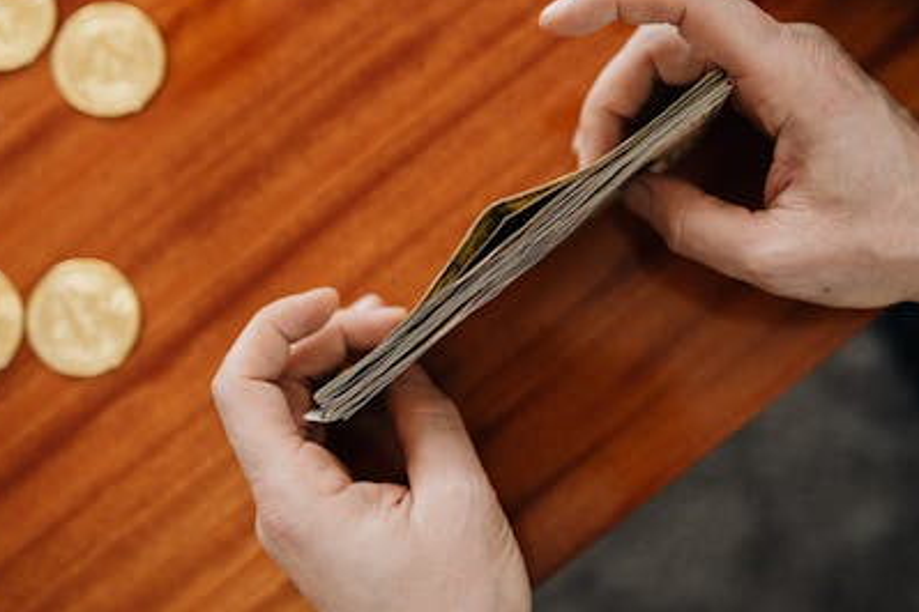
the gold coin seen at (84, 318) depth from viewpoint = 23.6 inches
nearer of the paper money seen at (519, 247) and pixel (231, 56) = the paper money seen at (519, 247)
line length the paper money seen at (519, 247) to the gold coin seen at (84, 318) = 6.6 inches
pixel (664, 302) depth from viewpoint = 23.8 inches
